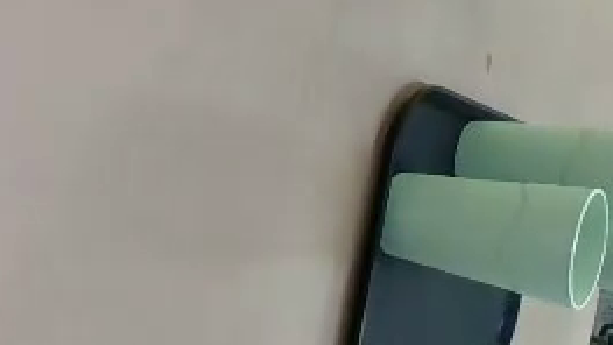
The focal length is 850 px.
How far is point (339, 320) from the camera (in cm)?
59.9
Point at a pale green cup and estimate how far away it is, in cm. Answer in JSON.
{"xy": [532, 238], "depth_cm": 55.5}
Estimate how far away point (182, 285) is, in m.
0.455
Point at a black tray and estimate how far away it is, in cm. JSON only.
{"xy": [432, 327], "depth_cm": 73.4}
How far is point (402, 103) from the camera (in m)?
0.651
